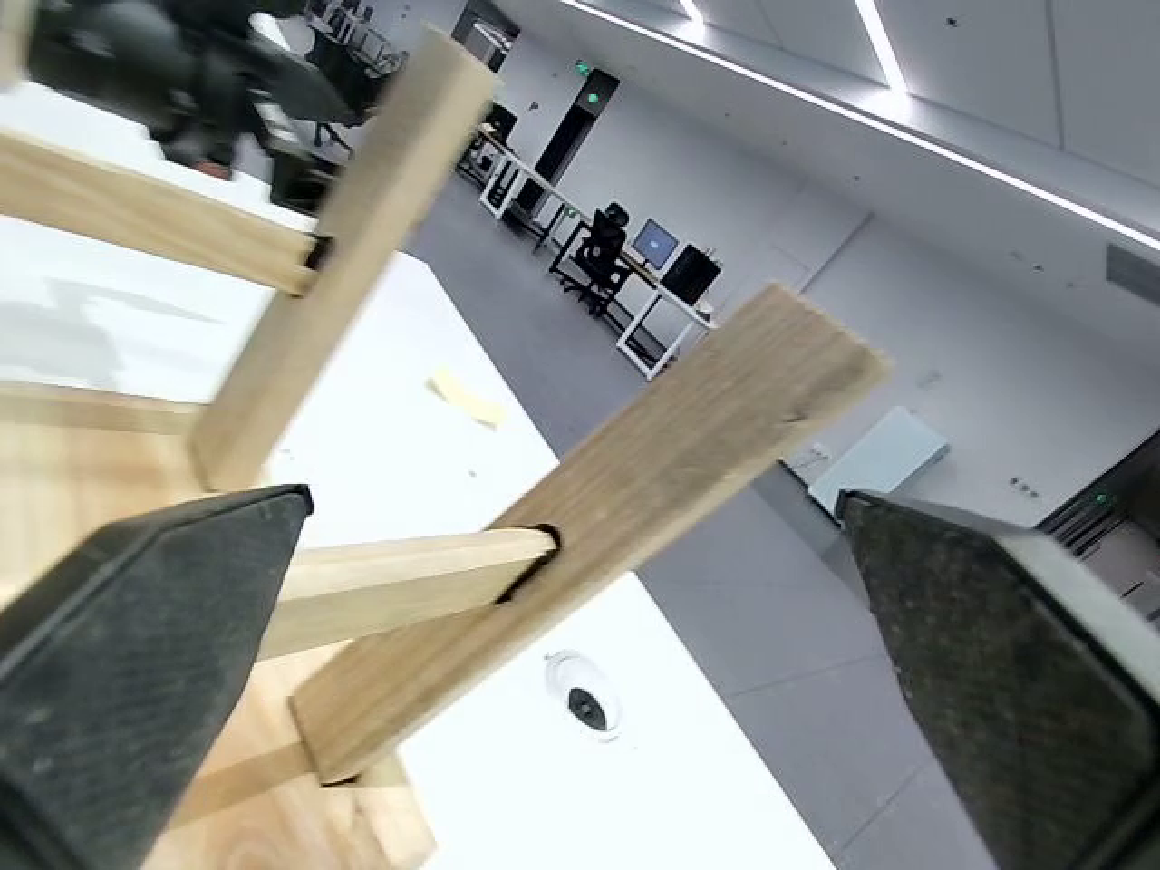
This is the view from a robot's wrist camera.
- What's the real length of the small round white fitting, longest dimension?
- approx. 2.3 inches
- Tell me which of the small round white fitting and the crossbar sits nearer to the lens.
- the crossbar
